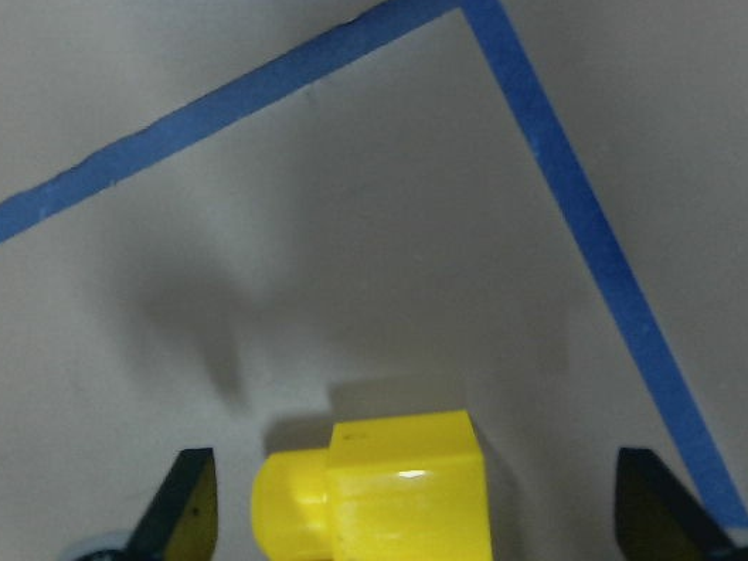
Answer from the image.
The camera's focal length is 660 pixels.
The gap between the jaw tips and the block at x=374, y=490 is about 0.013 m.
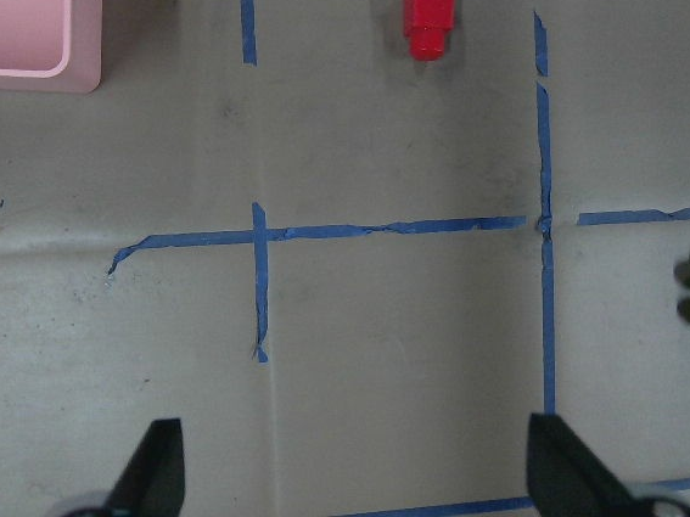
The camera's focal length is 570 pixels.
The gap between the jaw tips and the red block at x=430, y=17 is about 0.346 m.
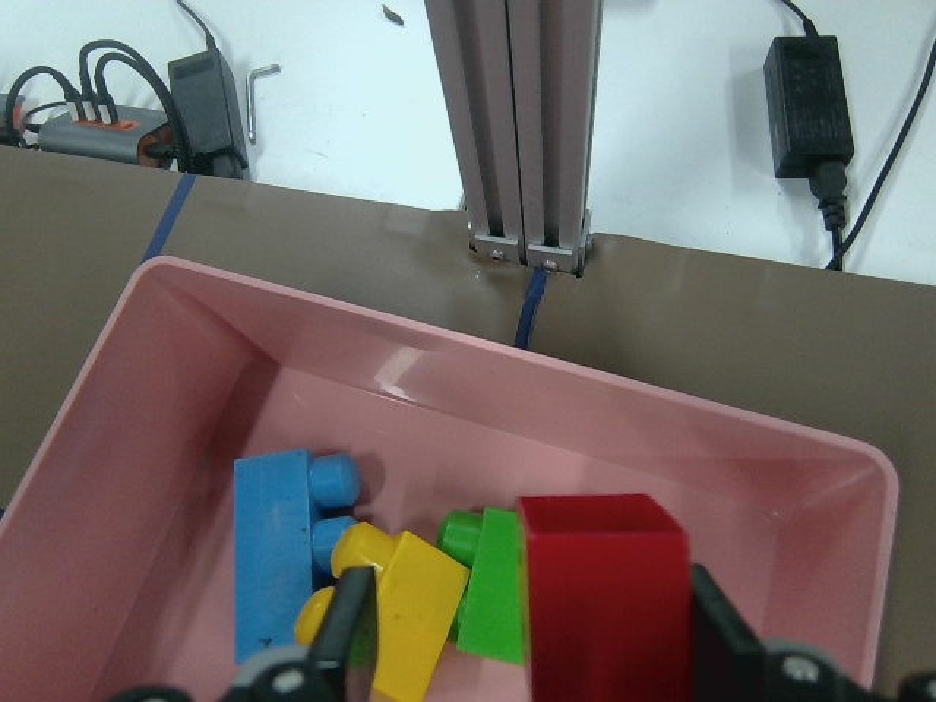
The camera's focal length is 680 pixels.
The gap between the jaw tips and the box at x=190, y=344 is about 0.255 m.
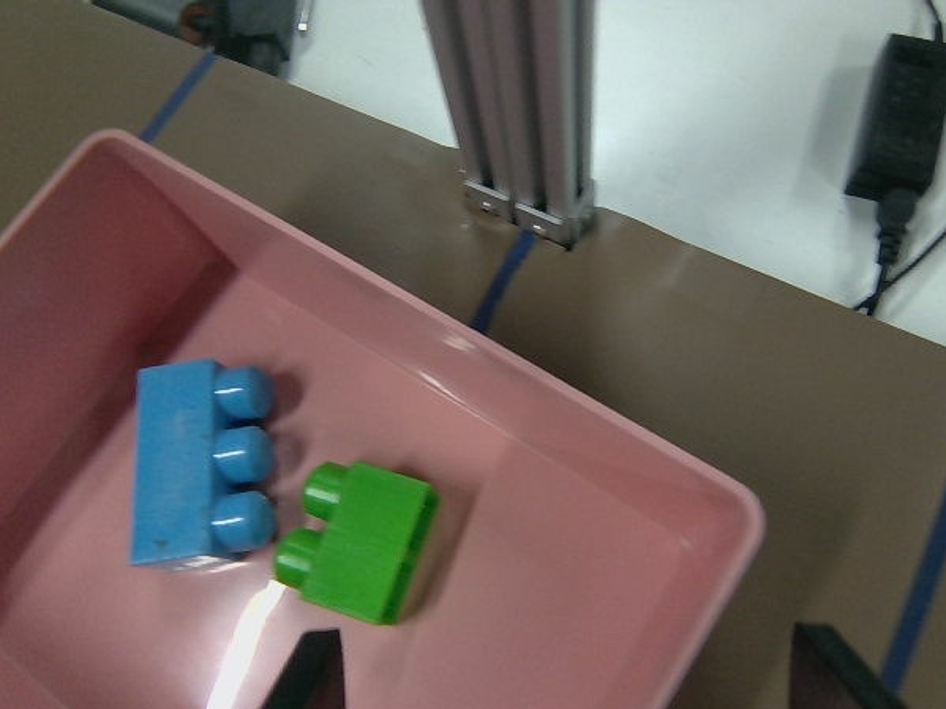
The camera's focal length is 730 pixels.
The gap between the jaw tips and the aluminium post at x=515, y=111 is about 0.219 m.
